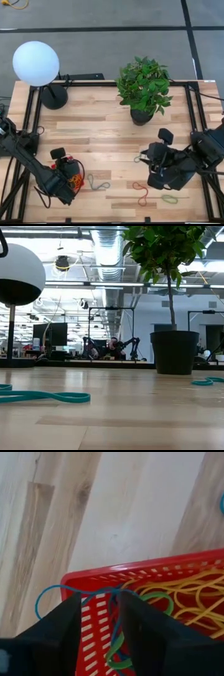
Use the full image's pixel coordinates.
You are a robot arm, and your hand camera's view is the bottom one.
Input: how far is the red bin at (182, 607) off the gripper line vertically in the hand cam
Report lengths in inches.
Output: 0.9 in down
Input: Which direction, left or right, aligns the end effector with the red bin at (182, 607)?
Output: right
